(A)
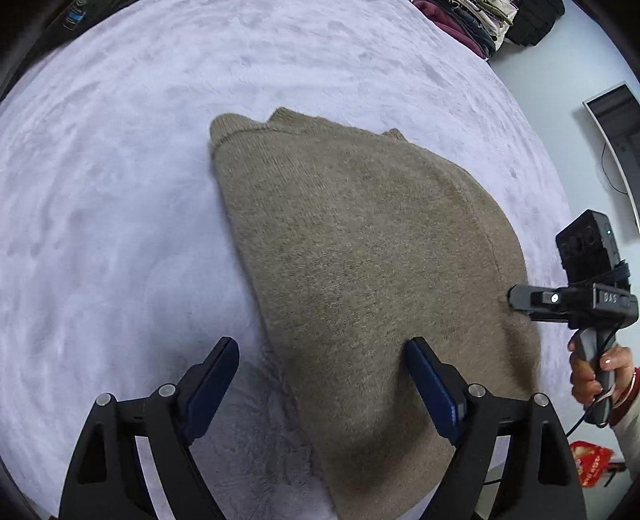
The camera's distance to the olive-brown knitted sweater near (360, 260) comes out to 12.5 cm.
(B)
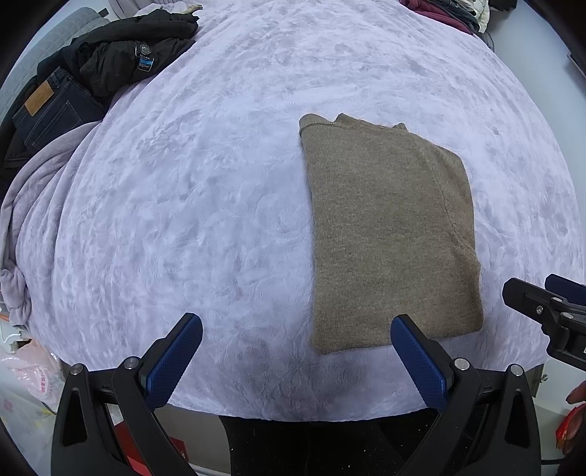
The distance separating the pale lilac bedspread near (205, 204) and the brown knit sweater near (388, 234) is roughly 24.5 cm.
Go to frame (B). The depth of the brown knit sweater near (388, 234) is 23.2 cm.
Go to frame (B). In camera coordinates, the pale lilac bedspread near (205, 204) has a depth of 30.4 cm.
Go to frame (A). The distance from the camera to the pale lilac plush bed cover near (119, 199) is 12.0 cm.
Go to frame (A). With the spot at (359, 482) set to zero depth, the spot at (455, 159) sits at 13.1 cm.
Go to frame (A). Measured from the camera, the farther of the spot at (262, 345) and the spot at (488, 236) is the spot at (488, 236).
